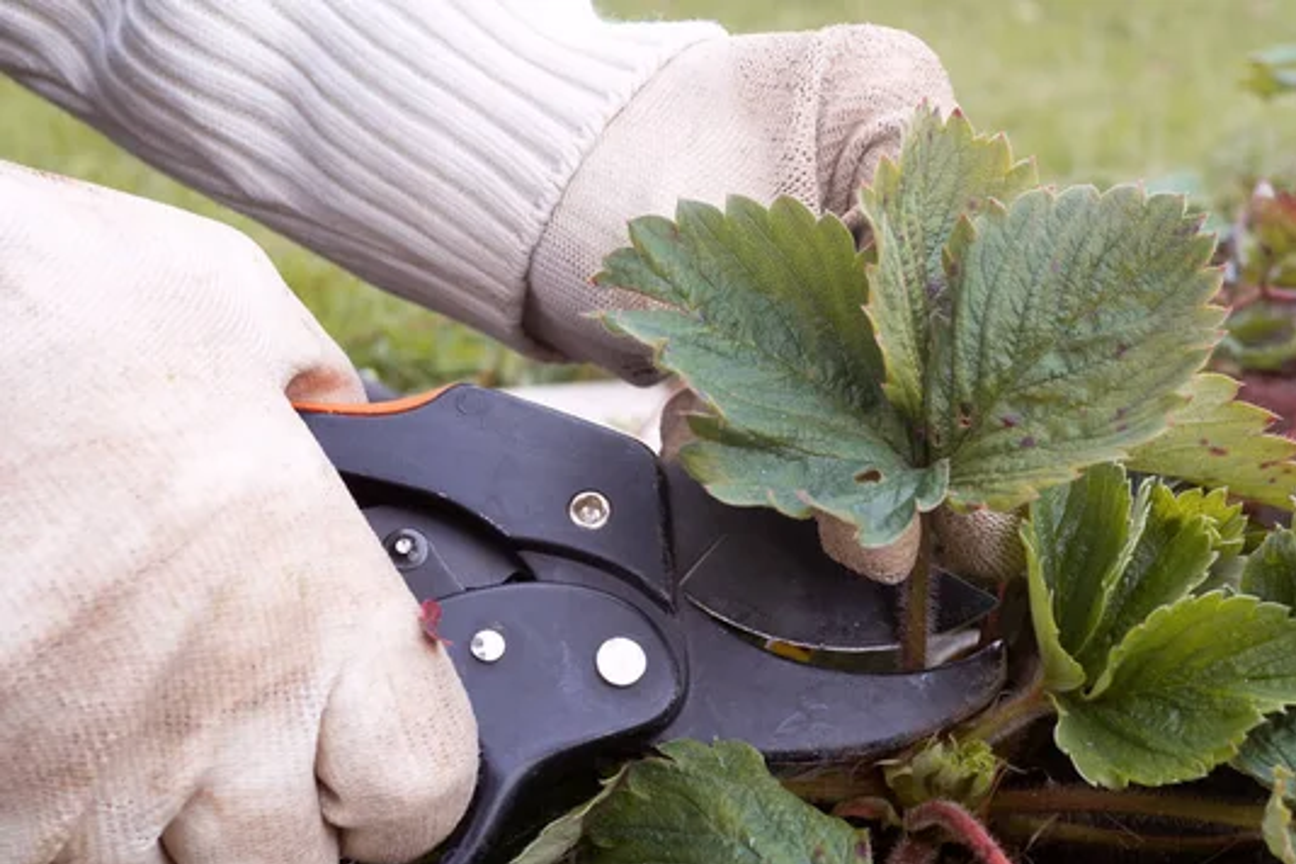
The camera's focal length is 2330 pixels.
* **the shear blade seen at [794, 578] depth estimate:** 45.4 centimetres
* **the green strawberry leaf seen at [923, 333] depth estimate:** 42.7 centimetres
* **the white gardening glove seen at [724, 154] depth estimate:** 52.5 centimetres
* **the plant stem seen at [1124, 806] depth estimate:** 44.8 centimetres
* **distance the white gardening glove seen at [724, 154] to the green strawberry leaf seen at [923, 333]:** 11.4 centimetres
* **the plant stem seen at [1124, 806] aperture needed:** 0.4 centimetres
